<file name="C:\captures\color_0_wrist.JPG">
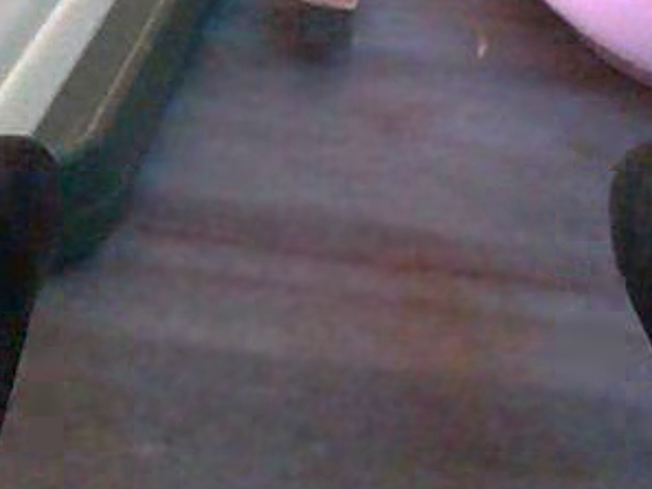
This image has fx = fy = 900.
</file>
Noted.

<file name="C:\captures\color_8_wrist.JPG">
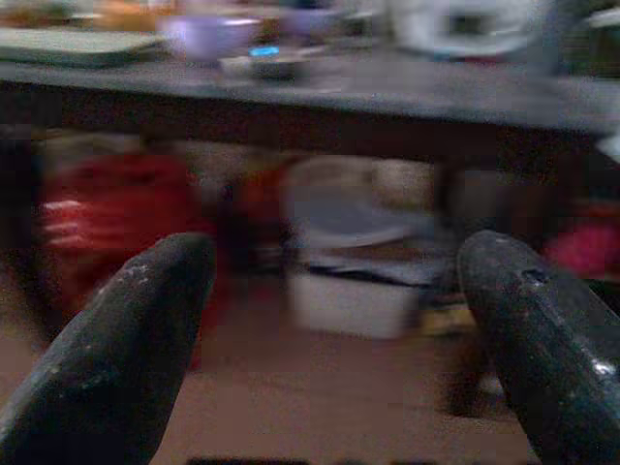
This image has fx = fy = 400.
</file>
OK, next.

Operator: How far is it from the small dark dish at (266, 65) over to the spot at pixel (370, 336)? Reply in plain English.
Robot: I'd say 75.6 centimeters.
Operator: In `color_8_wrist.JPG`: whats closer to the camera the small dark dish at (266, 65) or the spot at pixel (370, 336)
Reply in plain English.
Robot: The small dark dish at (266, 65), I think.
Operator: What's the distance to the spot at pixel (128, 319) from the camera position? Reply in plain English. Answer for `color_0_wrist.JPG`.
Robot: About 12.8 centimeters from the camera.
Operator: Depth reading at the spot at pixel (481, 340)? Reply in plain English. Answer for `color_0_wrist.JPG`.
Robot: Close to 13.3 centimeters.
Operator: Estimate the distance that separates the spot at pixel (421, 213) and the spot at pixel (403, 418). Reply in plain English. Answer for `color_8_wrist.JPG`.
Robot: Just about 49.2 centimeters.
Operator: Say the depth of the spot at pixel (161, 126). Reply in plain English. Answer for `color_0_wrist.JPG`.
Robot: About 15.6 centimeters.
